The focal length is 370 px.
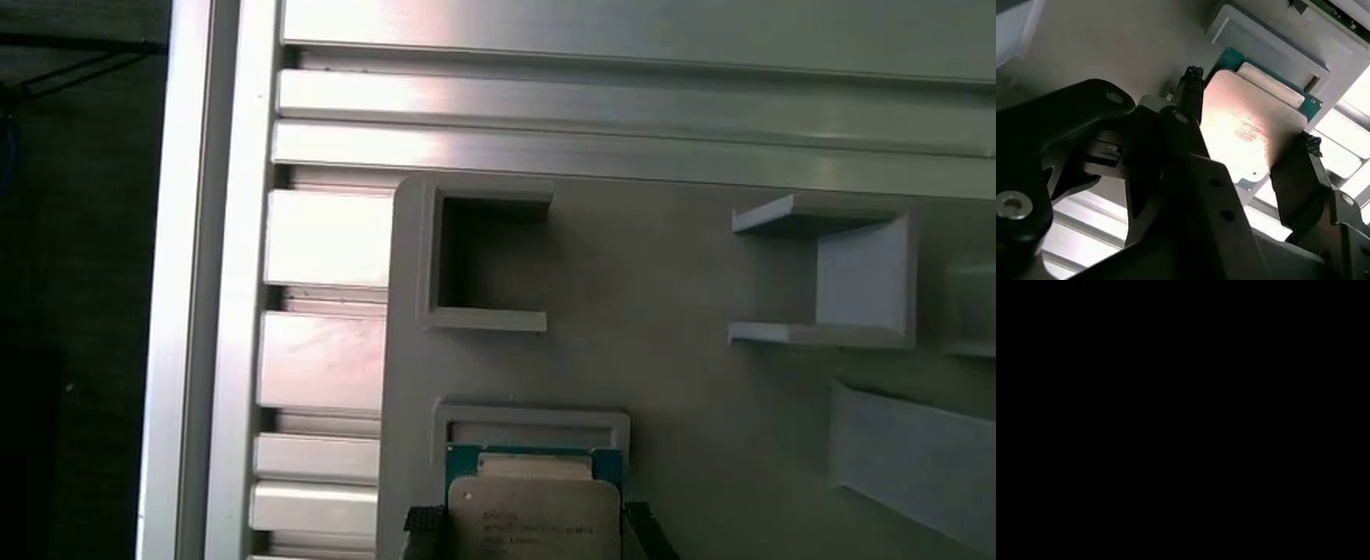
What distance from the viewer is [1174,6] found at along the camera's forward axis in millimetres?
166

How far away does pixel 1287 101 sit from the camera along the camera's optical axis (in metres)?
0.139

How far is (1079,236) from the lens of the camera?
257 millimetres

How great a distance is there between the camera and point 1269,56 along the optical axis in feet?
0.533

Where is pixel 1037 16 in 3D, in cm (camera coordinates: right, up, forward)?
(-6.5, 5.5, 17.3)

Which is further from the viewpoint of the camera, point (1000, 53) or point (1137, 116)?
point (1000, 53)

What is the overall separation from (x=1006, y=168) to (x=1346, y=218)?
0.088m

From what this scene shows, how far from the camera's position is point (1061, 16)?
0.174 m

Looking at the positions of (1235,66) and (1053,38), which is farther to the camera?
(1053,38)

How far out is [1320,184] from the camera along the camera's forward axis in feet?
0.398

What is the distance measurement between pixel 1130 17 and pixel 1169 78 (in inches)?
1.30

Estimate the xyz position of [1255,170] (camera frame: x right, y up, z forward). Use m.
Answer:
(0.031, -0.013, 0.154)

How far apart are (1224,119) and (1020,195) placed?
88 mm

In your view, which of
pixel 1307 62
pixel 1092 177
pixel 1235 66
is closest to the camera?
pixel 1092 177

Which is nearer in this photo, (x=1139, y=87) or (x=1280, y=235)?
(x=1139, y=87)

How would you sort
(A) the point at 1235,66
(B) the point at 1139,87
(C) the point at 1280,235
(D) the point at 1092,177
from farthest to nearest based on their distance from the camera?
(C) the point at 1280,235
(B) the point at 1139,87
(A) the point at 1235,66
(D) the point at 1092,177

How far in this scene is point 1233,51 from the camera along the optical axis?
0.133 m

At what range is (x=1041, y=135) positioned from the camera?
0.278 feet

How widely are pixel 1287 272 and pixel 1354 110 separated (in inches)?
5.47

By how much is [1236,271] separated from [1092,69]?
0.144 meters

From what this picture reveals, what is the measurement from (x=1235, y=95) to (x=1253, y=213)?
0.118 metres

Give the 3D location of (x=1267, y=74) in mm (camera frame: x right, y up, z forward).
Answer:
(31, 24, 135)

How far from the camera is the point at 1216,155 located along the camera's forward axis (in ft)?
0.497
